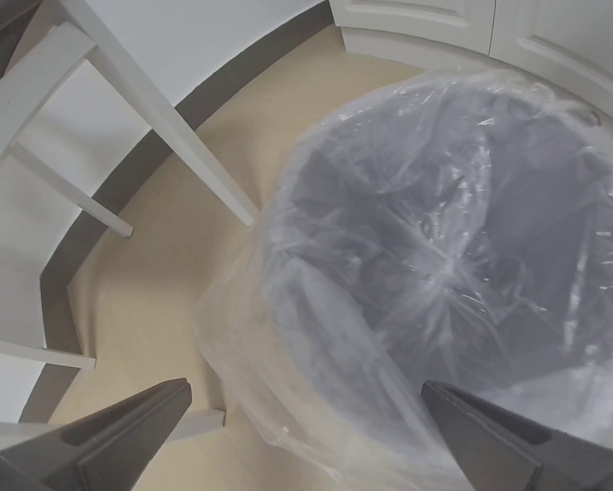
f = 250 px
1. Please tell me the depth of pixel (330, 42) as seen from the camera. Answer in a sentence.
As far as I can tell, pixel (330, 42) is 69.0 cm from the camera.
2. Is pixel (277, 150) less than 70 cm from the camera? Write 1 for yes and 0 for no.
1
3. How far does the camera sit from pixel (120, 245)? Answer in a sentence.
From the viewpoint of this photo, pixel (120, 245) is 55.9 cm away.
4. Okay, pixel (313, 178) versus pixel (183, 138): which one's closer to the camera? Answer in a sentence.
Looking at pixel (313, 178) and pixel (183, 138), the camera sits closer to pixel (313, 178).
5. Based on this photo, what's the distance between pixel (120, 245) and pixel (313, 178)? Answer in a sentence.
The direct distance between pixel (120, 245) and pixel (313, 178) works out to 62.7 cm.
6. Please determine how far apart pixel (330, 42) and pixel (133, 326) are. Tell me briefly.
Going straight from pixel (330, 42) to pixel (133, 326) covers 96.1 cm.
